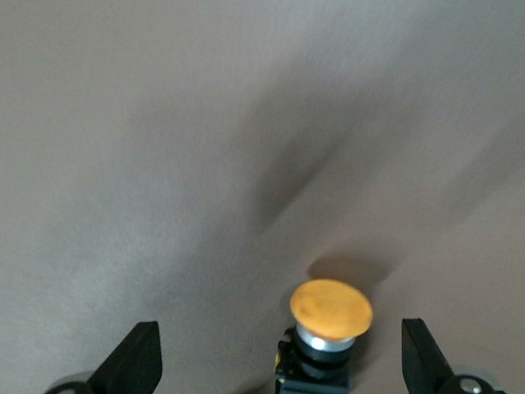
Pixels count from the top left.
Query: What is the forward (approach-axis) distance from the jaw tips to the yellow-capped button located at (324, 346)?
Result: about 0.024 m
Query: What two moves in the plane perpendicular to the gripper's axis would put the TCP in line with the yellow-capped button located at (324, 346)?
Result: 0.018 m right, 0.022 m down
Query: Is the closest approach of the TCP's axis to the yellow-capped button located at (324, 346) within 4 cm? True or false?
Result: true
